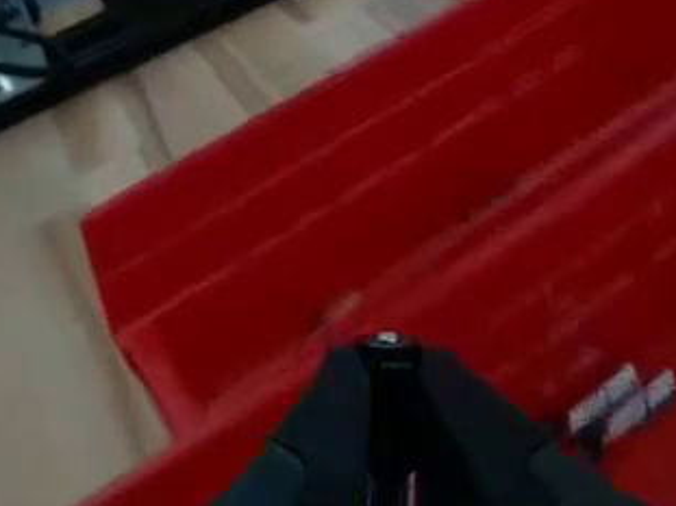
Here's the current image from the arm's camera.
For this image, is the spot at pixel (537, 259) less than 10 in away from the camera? Yes.
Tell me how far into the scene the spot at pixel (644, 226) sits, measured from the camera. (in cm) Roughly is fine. Depth: 23 cm.
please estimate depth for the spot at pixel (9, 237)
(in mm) I'd estimate 410 mm.
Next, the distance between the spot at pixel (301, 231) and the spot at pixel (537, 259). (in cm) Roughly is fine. approx 11 cm
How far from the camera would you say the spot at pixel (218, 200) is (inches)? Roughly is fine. Approximately 10 in.
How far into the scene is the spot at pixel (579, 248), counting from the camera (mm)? I'd estimate 213 mm.
